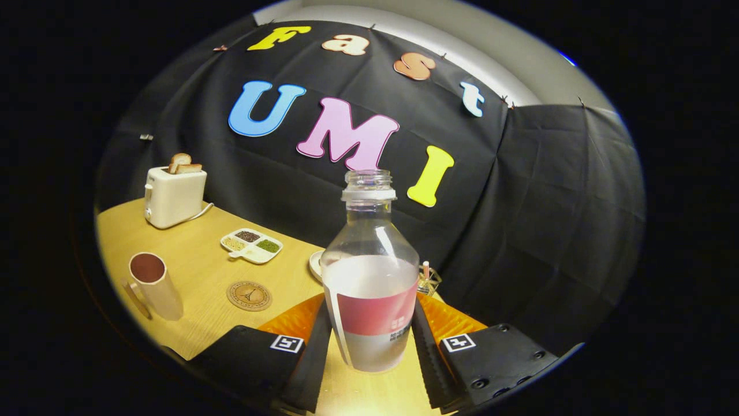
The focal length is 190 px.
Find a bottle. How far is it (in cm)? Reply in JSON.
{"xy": [370, 257], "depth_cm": 9.5}
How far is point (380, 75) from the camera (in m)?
0.631
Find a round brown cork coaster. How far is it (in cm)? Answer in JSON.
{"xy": [247, 293], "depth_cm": 25.7}
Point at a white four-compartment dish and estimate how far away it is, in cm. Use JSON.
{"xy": [252, 252], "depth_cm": 38.3}
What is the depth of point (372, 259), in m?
0.095
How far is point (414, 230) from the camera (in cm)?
83.7
